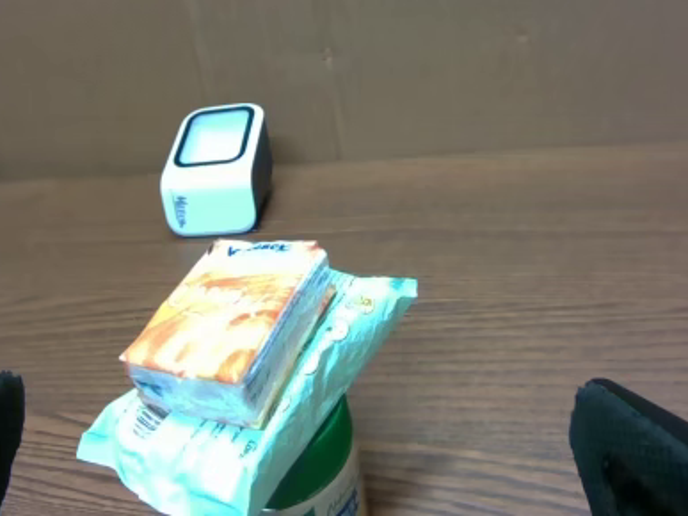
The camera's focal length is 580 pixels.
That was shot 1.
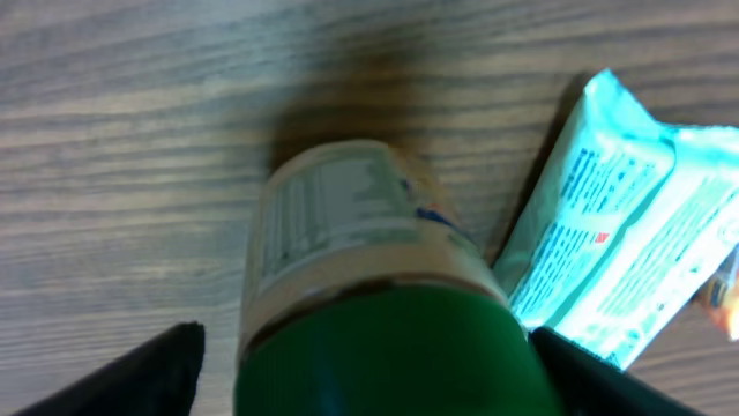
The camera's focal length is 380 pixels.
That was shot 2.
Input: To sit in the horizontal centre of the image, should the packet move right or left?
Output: left
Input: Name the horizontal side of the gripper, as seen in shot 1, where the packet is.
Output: left
